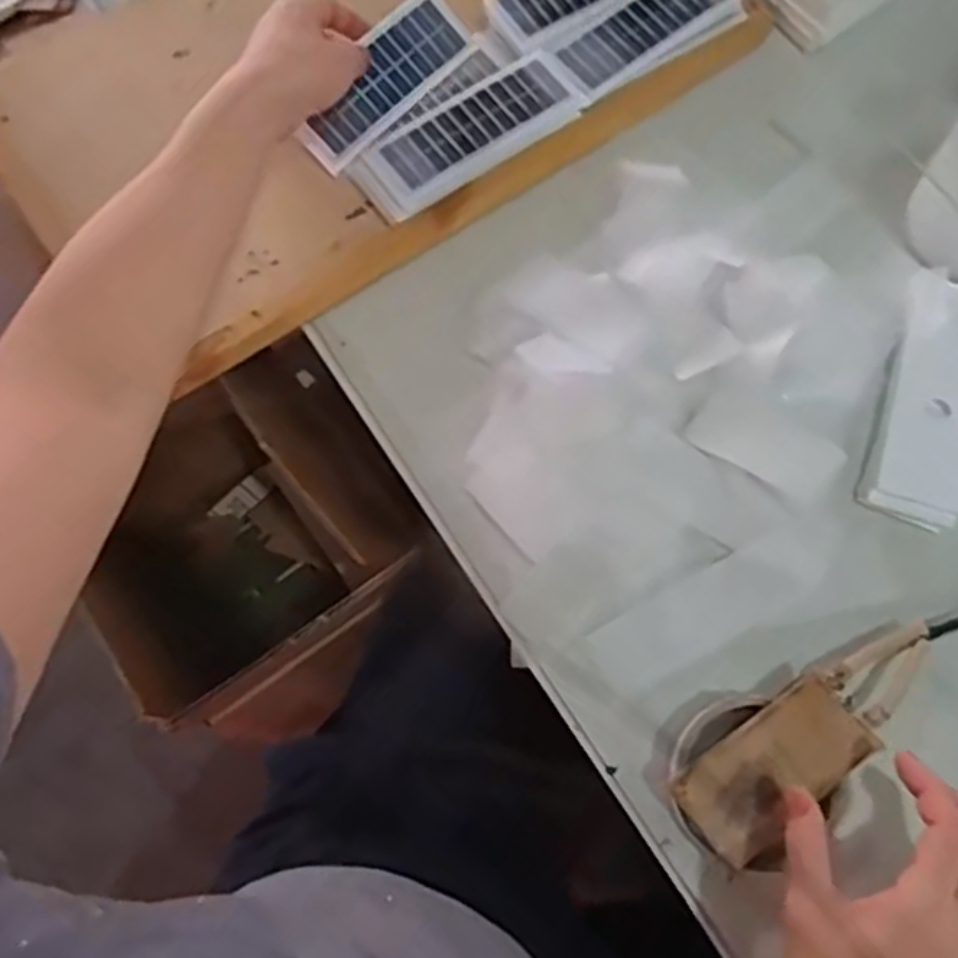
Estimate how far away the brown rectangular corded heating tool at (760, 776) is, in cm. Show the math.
Edge pixels: (702, 841), (844, 698)
True span across the view ≈ 10.5 cm
Span in pixels = sqrt((844 - 702)^2 + (841 - 698)^2) = 202 px
Focal length ≈ 870 px
Distance = focal length * true span / span in pixels = 870 * 10.5 / 202 = 45.2 cm
